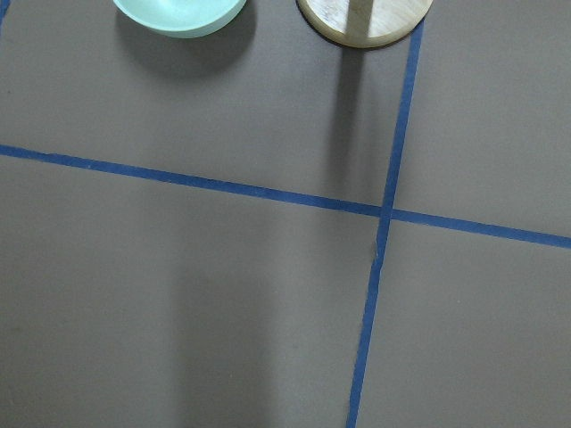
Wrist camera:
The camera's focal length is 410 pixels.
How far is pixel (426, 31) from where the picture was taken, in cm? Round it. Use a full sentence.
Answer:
Measured from the camera, pixel (426, 31) is 39 cm away.
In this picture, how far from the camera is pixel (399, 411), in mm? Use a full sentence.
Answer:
From the lens, pixel (399, 411) is about 387 mm away.
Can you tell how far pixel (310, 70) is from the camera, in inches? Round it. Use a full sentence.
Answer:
The depth of pixel (310, 70) is 15 in.
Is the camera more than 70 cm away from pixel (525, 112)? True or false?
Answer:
false
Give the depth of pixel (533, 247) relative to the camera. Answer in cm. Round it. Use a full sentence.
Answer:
In this image, the depth of pixel (533, 247) is roughly 38 cm.
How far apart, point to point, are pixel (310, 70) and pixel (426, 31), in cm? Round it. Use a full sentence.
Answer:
The distance separating pixel (310, 70) and pixel (426, 31) is roughly 11 cm.
